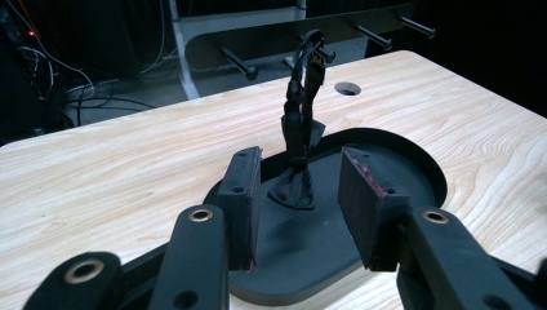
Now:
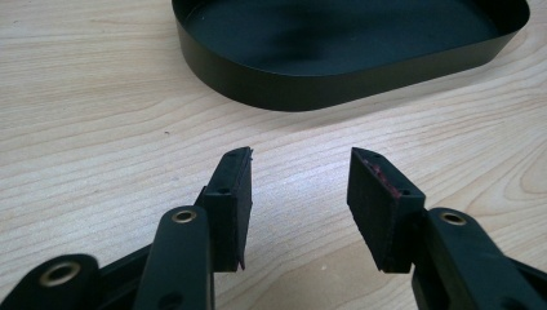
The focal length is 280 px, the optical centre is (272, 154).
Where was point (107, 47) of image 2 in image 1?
hidden
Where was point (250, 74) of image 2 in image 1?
[256, 294]
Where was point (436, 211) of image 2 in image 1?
on the gripper
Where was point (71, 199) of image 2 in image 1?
out of view
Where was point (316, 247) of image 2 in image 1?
out of view
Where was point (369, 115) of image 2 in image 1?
[343, 298]
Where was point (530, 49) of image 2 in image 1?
[458, 204]
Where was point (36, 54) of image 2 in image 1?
hidden
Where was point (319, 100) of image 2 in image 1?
[305, 297]
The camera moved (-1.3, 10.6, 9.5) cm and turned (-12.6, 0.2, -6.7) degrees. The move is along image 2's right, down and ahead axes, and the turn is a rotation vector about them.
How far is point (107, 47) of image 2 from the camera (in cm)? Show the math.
In image 1: hidden, so can't triangulate
Depth ≈ 19.2 cm
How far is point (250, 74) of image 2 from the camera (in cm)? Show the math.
In image 1: (256, 294)
Lens distortion: small
Without the rotation = (256, 294) rotated by (12.6, -0.2, 6.7) degrees = (245, 221)
Shift in y = 221 − 74 = 147 px
Pixels from centre = 221 − 154 = 67 px
Depth = (focal length × move down − pixels from centre × move ahead) ÷ shift = (280 × 10.6 − 67 × 9.5) ÷ 147 = (2968 − 636.5) ÷ 147 = 2331.5 ÷ 147 = 15.9 cm
